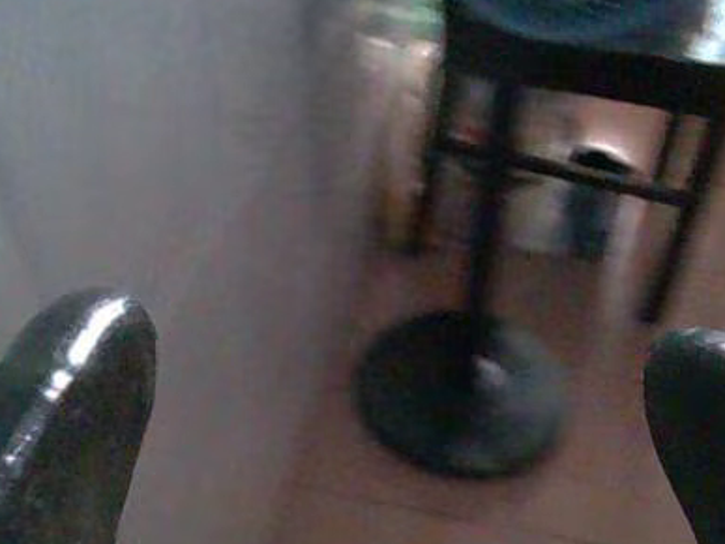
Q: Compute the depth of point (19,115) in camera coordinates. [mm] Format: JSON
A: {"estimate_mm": 296}
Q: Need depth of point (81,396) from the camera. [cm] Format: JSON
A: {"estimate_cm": 7.5}
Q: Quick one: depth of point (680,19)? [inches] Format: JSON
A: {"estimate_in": 34.7}
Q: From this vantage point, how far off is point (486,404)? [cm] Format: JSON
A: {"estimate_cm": 97.4}
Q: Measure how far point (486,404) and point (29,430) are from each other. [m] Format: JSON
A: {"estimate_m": 0.940}
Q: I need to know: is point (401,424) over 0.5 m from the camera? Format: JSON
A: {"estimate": true}
